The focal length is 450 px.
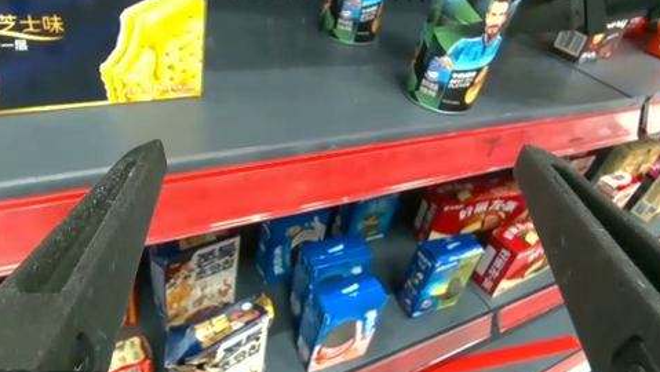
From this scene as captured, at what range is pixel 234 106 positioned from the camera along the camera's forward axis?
32.1cm

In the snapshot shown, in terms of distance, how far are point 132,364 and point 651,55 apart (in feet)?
2.785

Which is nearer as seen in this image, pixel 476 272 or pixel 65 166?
pixel 65 166

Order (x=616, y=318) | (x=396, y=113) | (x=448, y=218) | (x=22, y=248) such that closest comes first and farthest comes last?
(x=616, y=318), (x=22, y=248), (x=396, y=113), (x=448, y=218)

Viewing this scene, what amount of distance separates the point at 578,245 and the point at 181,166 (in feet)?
0.687

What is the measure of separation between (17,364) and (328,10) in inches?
19.13

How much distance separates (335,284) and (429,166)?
28.5cm

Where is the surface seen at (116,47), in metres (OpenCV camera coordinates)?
(-0.137, -0.089, 0.276)

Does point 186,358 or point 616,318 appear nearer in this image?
point 616,318

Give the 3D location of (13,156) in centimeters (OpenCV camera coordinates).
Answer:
(-17.4, -1.6, 23.3)

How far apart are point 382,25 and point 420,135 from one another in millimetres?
270

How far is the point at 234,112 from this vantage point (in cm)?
31.5

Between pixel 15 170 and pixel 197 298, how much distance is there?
1.318 feet

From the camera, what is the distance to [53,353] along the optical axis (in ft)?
0.220

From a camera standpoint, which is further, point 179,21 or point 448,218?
point 448,218

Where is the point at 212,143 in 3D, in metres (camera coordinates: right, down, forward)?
(-0.074, -0.026, 0.275)

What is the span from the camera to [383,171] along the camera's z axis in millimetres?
335

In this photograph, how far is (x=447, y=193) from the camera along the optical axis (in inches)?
32.60

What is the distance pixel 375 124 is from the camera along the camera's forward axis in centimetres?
33.7

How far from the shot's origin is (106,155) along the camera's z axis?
0.813 feet

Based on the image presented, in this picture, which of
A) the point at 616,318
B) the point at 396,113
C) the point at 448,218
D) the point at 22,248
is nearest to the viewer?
the point at 616,318

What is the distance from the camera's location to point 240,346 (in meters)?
0.485

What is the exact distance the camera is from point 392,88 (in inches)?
15.88
